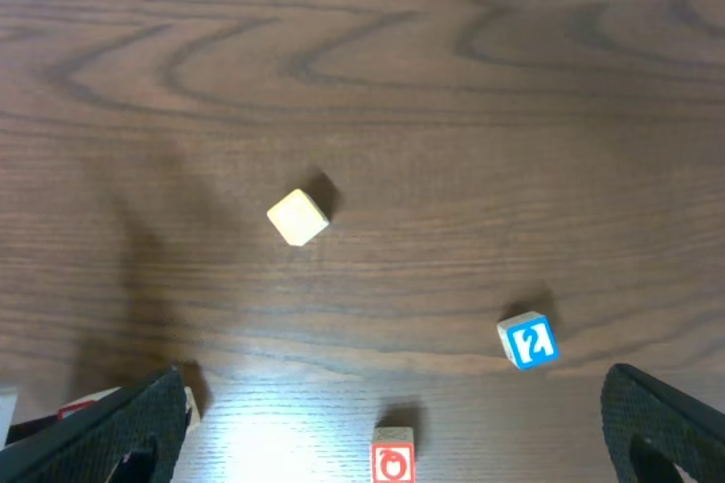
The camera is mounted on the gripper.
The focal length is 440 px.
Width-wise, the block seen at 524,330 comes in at 3 cm.
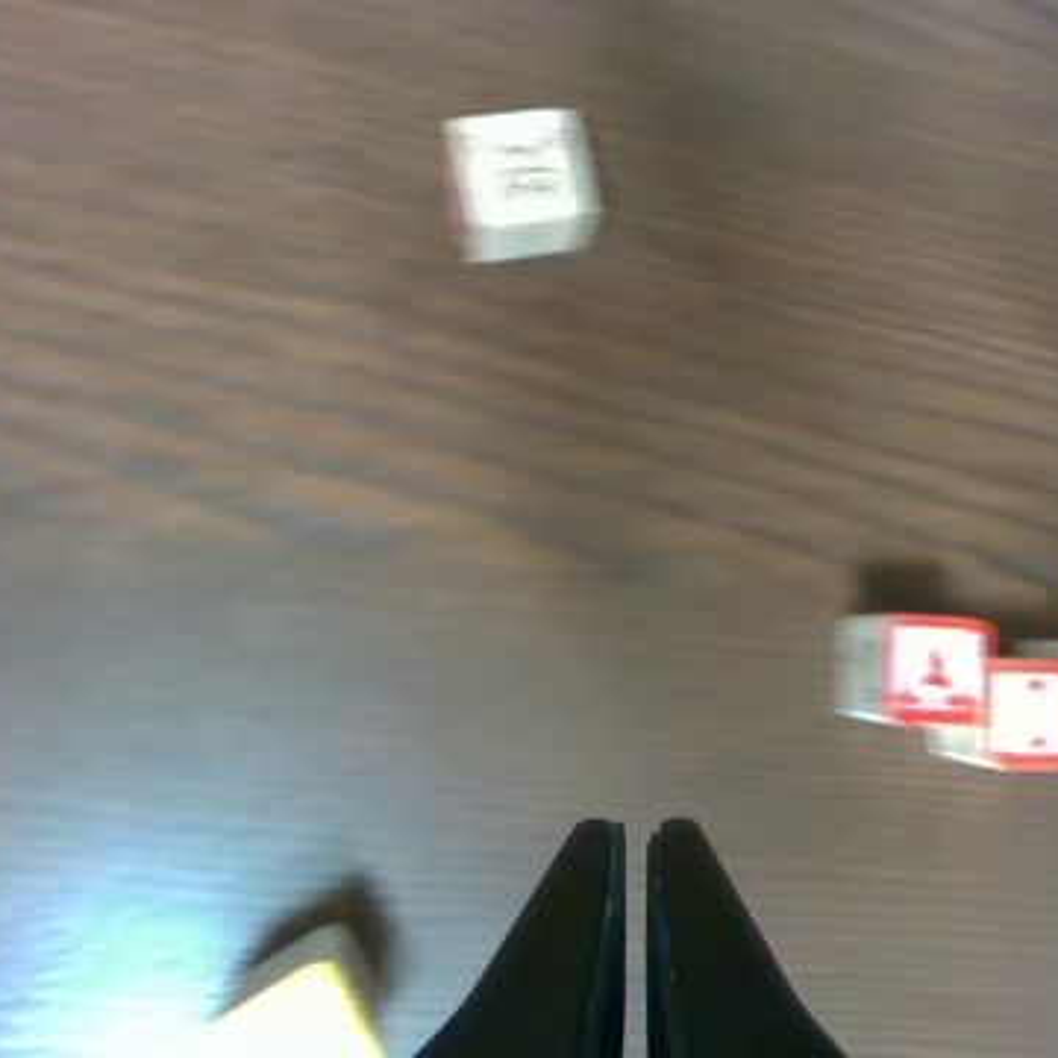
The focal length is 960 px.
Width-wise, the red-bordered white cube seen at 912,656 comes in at 4 cm.
